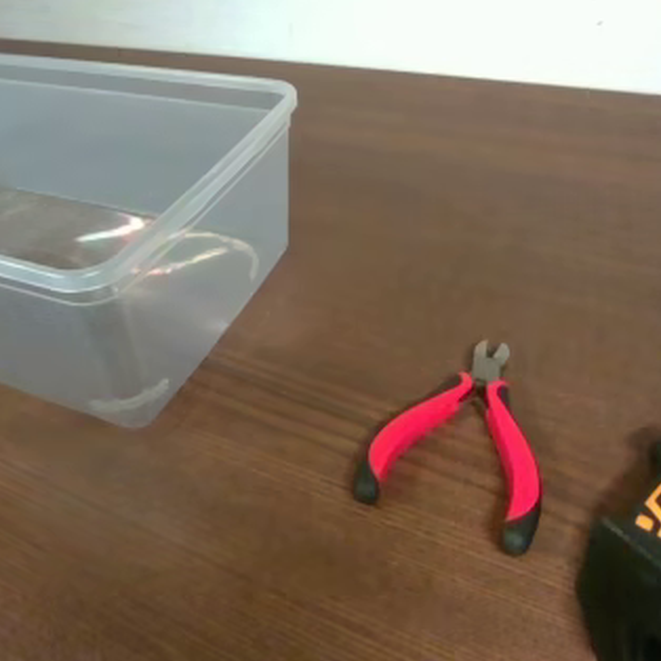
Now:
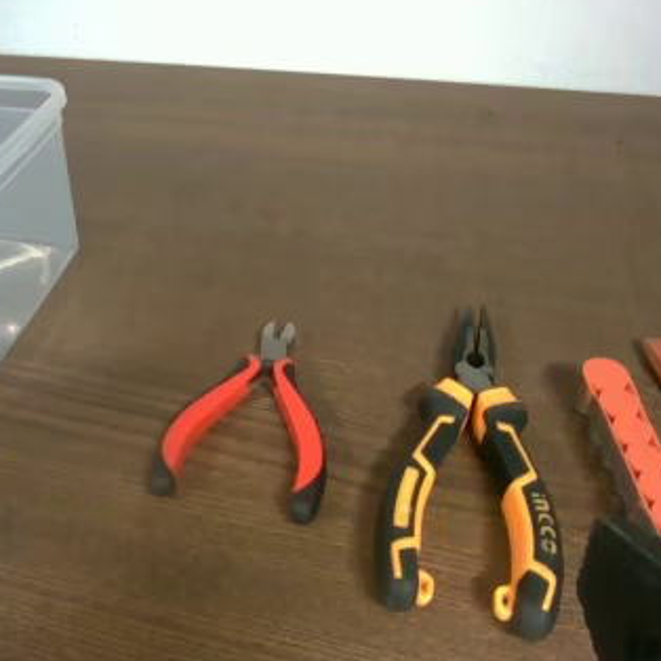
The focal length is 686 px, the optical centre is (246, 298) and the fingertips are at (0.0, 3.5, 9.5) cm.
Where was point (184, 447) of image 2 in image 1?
[390, 457]
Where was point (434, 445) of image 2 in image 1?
out of view
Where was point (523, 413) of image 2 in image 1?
out of view
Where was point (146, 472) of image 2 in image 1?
[348, 476]
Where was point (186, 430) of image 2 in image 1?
[393, 441]
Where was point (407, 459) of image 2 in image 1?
[638, 507]
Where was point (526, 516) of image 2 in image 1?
out of view
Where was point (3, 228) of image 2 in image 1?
[227, 223]
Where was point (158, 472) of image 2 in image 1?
[364, 479]
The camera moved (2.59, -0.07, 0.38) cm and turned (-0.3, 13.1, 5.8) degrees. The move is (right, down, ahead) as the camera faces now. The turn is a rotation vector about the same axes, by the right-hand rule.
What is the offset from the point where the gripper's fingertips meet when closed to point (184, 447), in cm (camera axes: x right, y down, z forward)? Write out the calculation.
Match in image 1: (390, 457)
Lens distortion: small
Without the rotation = (390, 457) rotated by (0.3, -13.1, -5.8) degrees = (246, 442)
Shift in x = 246 - 184 = 62 px
Pixels from centre = 246 - 246 = 0 px
Depth = (focal length * move right - pixels from centre * move ahead) / shift = (686 * 2.59 - 0 * 0.38) / 62 = (1776.74 - 0) / 62 = 1776.74 / 62 = 28.7 cm
Right of the camera = (x - centre x) * depth / focal length = (184 - 246) * 28.7 / 686 = -2.6 cm
Down from the camera = (y - centre y) * depth / focal length = (447 - 298) * 28.7 / 686 = 6.2 cm
From the fingertips = (right, down, depth) - fingertips = (-2.6, 6.2, 28.7) - (0.0, 3.5, 9.5) = (-2.6, 2.7, 19.2) cm
Between the fingers? no
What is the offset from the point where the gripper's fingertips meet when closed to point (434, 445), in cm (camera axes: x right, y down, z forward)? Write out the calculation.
Match in image 1: out of view, so can't triangulate
Estimated depth ~ 26.9 cm
Right of the camera = (x - centre x) * depth / focal length = (434 - 246) * 26.9 / 686 = 7.4 cm
Down from the camera = (y - centre y) * depth / focal length = (445 - 298) * 26.9 / 686 = 5.8 cm
From the fingertips = (right, down, depth) - fingertips = (7.4, 5.8, 26.9) - (0.0, 3.5, 9.5) = (7.4, 2.3, 17.4) cm
Between the fingers? no
